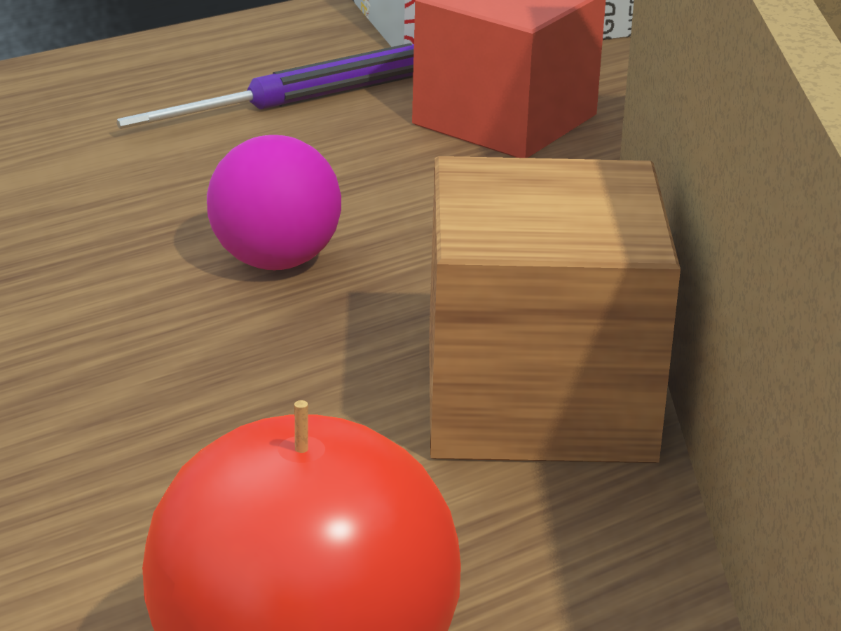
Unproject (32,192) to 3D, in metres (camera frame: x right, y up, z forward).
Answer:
(-0.118, 0.037, 0.562)

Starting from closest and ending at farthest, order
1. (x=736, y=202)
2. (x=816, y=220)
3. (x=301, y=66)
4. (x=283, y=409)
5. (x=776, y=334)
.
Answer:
(x=816, y=220)
(x=776, y=334)
(x=736, y=202)
(x=283, y=409)
(x=301, y=66)

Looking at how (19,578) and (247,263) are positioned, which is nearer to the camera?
(19,578)

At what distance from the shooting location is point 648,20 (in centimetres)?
50.3

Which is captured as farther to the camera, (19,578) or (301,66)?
(301,66)

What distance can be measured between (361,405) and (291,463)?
0.122 metres

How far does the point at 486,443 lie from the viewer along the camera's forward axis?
44.3 cm

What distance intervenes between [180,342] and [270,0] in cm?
197.3

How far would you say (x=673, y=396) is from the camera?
18.51 inches

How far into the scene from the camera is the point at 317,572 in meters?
0.332

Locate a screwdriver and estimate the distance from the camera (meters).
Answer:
(303, 83), 0.617 meters

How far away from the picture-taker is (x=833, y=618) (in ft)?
1.062

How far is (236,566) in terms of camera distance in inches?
13.15

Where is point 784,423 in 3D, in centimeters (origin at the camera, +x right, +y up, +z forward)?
(7.0, -2.1, 35.7)

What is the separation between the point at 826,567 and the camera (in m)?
0.328

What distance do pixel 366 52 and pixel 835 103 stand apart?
344 millimetres

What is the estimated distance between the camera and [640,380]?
0.434 metres

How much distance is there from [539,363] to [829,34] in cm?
10.7
